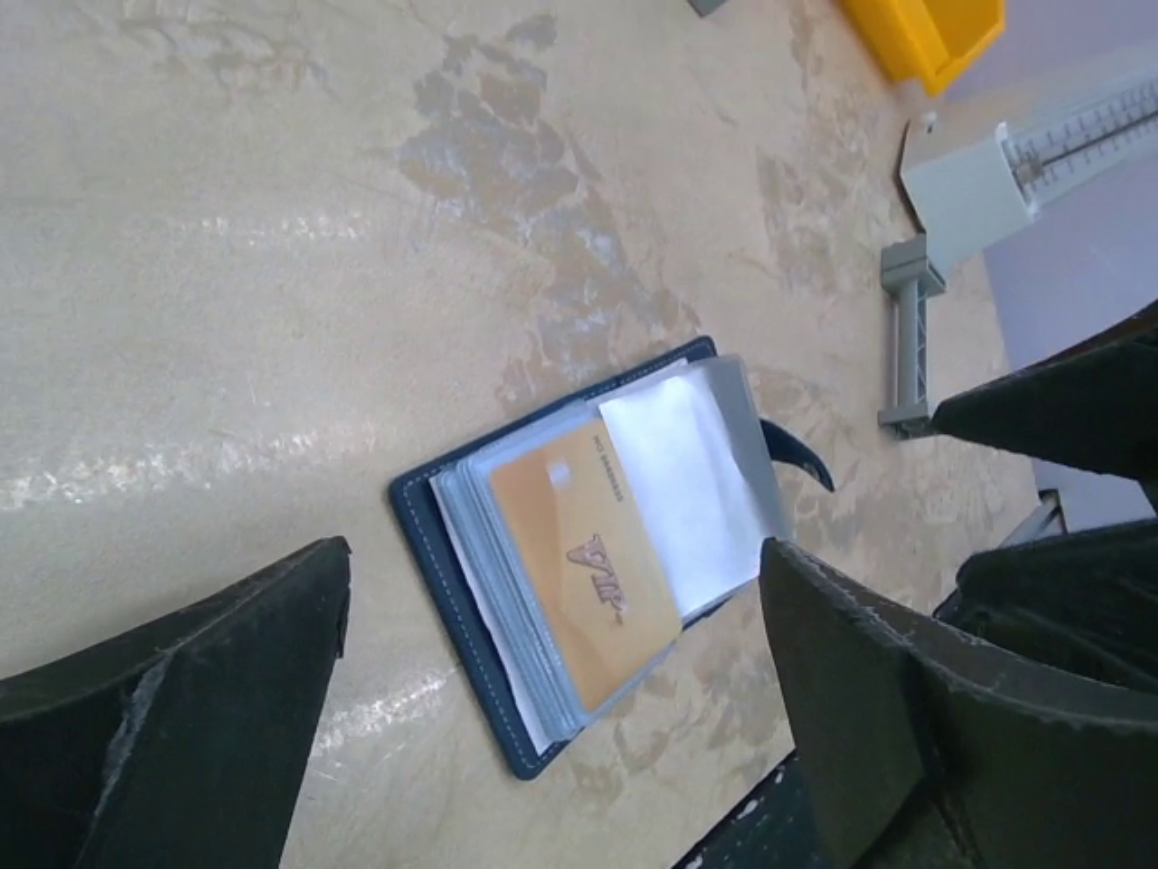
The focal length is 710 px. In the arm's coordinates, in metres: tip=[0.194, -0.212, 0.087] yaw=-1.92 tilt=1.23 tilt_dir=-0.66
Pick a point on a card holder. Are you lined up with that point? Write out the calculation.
Card holder: pixel (411, 496)
Where the gripper would land if lowered straight down: (386, 576)
Gap right in the picture ≈ 0.003 m
Gap up in the picture ≈ 0.023 m
Picture right, in the arm's axes = (cos(yaw), sin(yaw)) = (cos(-1.92), sin(-1.92)) = (-0.342, -0.940)
Picture up, in the arm's axes = (-sin(yaw), cos(yaw)) = (0.940, -0.342)
Move = gap right × picture right + gap up × picture up = 0.003 × (-0.342, -0.940) + 0.023 × (0.940, -0.342) = (0.021, -0.011) m
Target = tip + move = (0.194, -0.212) + (0.021, -0.011) = (0.215, -0.223) m
Length of the move = √(0.021² + (-0.011)²) = 0.024 m
Lined up (within 0.02 m)? 0.024 ≥ 0.02, so no
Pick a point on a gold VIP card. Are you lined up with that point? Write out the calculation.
Gold VIP card: pixel (565, 498)
Where the gripper would land if lowered straight down: (386, 576)
Gap right in the picture ≈ 0.054 m
Gap up in the picture ≈ 0.028 m
Picture right, in the arm's axes = (cos(yaw), sin(yaw)) = (cos(-1.92), sin(-1.92)) = (-0.342, -0.940)
Picture up, in the arm's axes = (-sin(yaw), cos(yaw)) = (0.940, -0.342)
Move = gap right × picture right + gap up × picture up = 0.054 × (-0.342, -0.940) + 0.028 × (0.940, -0.342) = (0.008, -0.060) m
Target = tip + move = (0.194, -0.212) + (0.008, -0.060) = (0.202, -0.272) m
Length of the move = √(0.008² + (-0.060)²) = 0.061 m
Lined up (within 0.02 m)? 0.061 ≥ 0.02, so no
